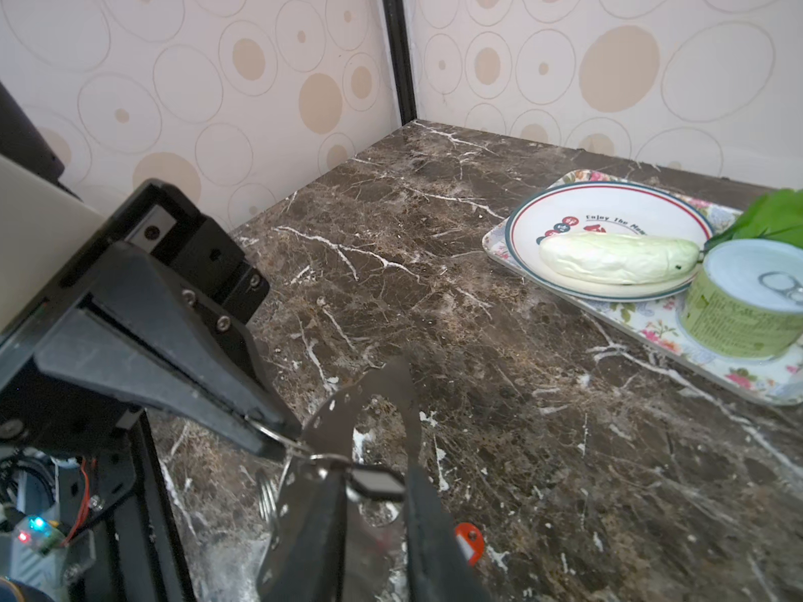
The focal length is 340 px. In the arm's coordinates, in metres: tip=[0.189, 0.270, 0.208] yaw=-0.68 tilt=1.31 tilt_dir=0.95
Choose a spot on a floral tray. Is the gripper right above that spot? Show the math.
Floral tray: pixel (779, 381)
Spot straight below the gripper: (372, 488)
Gap right in the image ≈ 0.283 m
Gap up in the image ≈ 0.116 m
Image right, in the arm's axes = (cos(yaw), sin(yaw)) = (cos(-0.68), sin(-0.68)) = (0.778, -0.629)
Image up, in the arm's axes = (-sin(yaw), cos(yaw)) = (0.629, 0.778)
Move = gap right × image right + gap up × image up = 0.283 × (0.778, -0.629) + 0.116 × (0.629, 0.778) = (0.293, -0.088) m
Goal = tip + move = (0.189, 0.270) + (0.293, -0.088) = (0.482, 0.182) m
Length of the move = √(0.293² + (-0.088)²) = 0.306 m
Lined up (within 0.02 m)? 0.306 ≥ 0.02, so no
